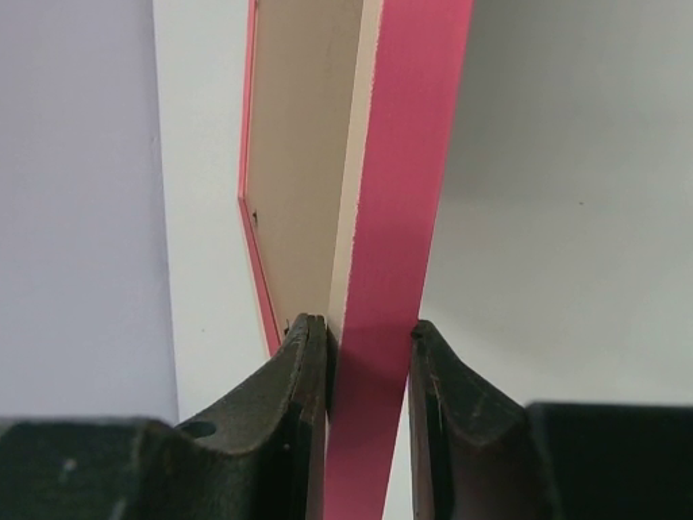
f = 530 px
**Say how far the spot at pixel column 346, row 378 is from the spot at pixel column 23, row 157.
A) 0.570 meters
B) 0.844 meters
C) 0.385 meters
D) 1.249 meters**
A) 0.570 meters

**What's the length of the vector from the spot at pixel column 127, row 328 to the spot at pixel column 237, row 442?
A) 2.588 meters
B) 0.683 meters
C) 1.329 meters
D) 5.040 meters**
B) 0.683 meters

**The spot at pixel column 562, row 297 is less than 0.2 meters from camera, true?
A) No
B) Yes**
A) No

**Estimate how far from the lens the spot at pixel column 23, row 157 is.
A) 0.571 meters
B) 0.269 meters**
A) 0.571 meters

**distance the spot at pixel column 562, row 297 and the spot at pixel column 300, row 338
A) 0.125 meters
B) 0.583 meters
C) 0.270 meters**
C) 0.270 meters

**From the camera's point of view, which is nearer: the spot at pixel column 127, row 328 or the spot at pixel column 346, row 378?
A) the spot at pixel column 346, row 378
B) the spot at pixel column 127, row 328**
A) the spot at pixel column 346, row 378

